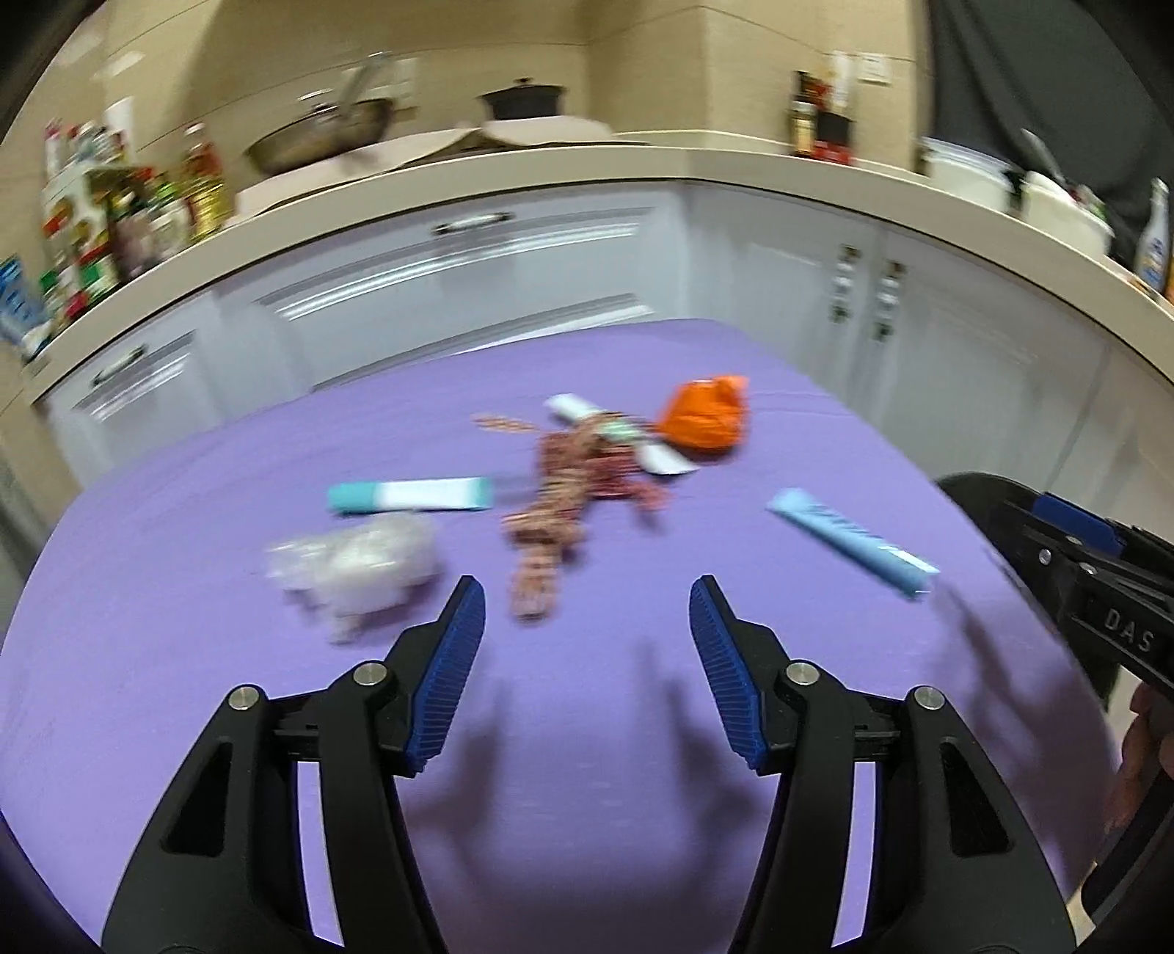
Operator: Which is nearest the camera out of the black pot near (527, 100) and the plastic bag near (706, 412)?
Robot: the plastic bag
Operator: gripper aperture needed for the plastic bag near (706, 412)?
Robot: 0.044 m
